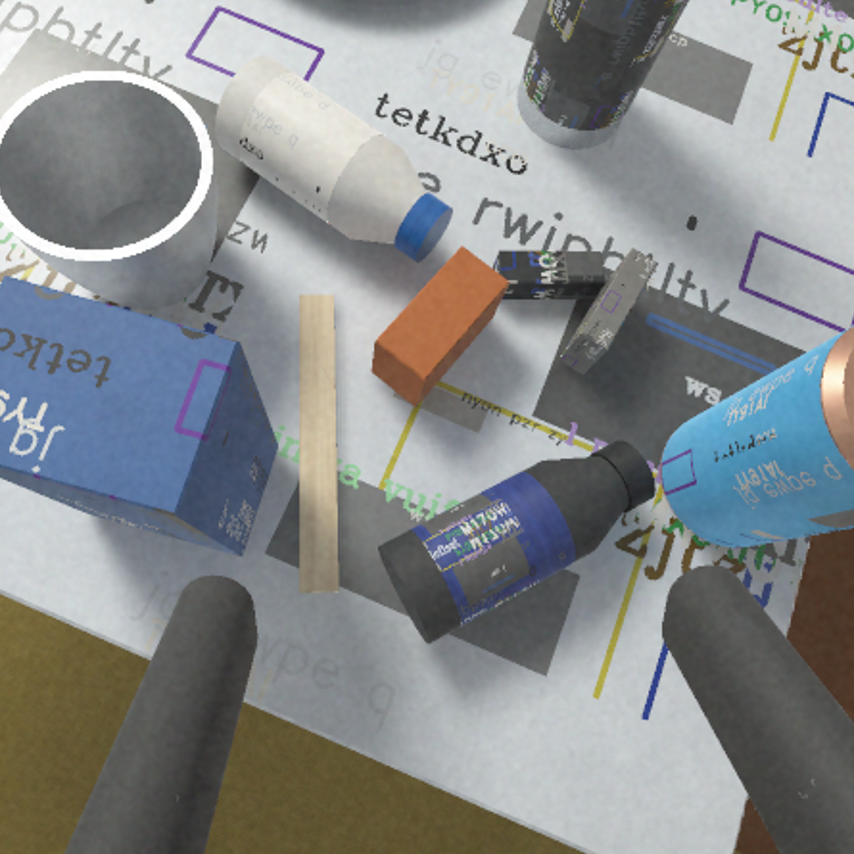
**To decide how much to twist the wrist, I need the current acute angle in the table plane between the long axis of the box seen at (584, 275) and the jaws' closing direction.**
1°

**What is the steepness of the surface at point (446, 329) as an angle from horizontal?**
0°

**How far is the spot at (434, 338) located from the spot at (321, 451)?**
0.074 m

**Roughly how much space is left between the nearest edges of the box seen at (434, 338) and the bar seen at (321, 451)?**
0.017 m

